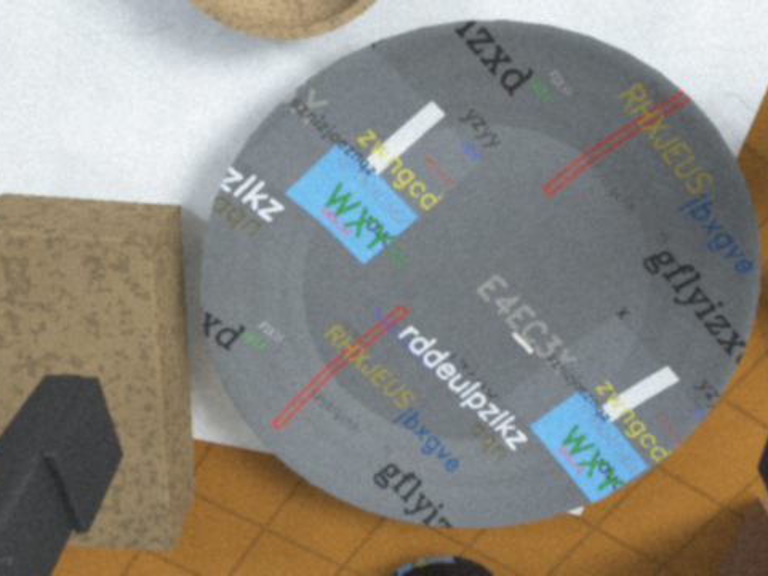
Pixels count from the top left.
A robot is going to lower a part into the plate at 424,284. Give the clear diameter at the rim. 18.7 cm
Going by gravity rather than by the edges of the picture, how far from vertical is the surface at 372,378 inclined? 90°
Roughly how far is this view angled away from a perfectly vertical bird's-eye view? 25°
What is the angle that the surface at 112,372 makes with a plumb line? 90°
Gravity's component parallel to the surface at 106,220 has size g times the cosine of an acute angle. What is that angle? 0°
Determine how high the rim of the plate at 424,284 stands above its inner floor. 1.2 cm
